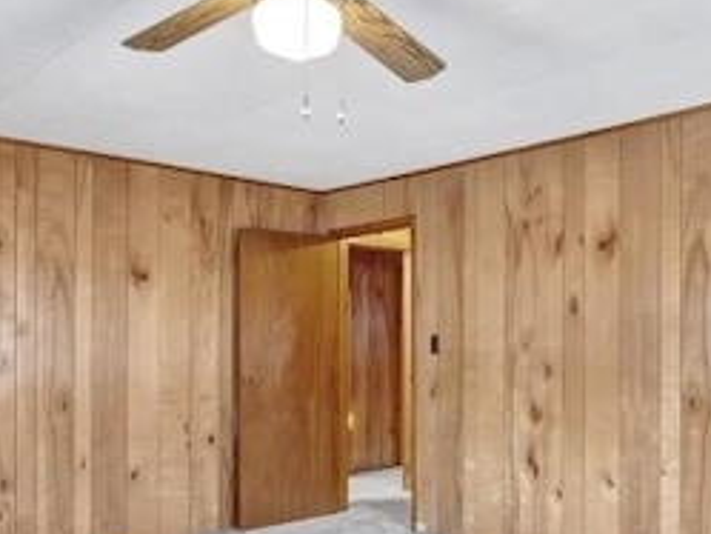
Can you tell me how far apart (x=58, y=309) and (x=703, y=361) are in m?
3.49

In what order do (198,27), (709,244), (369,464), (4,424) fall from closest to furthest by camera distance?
(198,27) → (709,244) → (4,424) → (369,464)

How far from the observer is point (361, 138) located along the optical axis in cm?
420

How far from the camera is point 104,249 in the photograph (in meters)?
4.67

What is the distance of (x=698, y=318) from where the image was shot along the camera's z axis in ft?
11.5

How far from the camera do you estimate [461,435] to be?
4607 mm

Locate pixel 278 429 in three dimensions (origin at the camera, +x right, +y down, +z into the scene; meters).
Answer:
(-0.52, 1.16, 5.22)

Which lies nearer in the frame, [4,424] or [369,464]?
[4,424]

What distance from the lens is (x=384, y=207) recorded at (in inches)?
208

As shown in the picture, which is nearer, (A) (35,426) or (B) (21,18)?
(B) (21,18)

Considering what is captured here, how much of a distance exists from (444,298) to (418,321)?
0.26 meters

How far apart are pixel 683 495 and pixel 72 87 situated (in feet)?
10.9

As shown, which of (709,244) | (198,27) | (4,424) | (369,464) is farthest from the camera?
(369,464)

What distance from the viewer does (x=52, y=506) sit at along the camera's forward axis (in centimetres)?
429

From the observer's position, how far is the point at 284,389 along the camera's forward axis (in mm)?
5305

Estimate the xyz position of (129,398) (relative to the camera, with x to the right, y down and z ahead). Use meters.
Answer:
(-1.36, 0.83, 4.67)

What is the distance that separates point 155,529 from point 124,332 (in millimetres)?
1232

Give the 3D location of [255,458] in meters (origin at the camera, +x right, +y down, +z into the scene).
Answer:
(-0.66, 1.32, 5.06)

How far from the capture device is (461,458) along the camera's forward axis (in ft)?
15.0

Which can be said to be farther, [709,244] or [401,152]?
[401,152]

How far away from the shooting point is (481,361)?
14.9 ft

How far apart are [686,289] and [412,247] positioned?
1.94 meters

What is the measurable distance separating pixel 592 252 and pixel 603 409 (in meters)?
0.83
